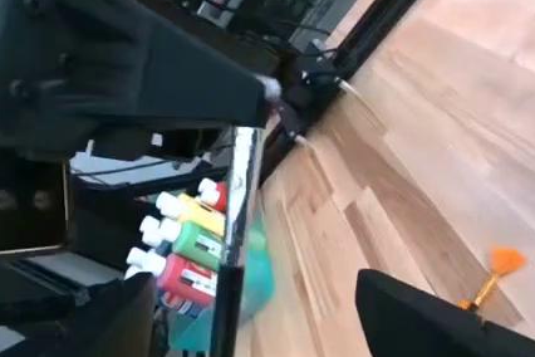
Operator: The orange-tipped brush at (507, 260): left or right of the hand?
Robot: right
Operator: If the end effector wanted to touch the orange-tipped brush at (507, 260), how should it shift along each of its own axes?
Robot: 20.1 cm right, 8.3 cm down, 17.5 cm forward
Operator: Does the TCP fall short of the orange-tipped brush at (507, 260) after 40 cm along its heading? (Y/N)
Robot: N
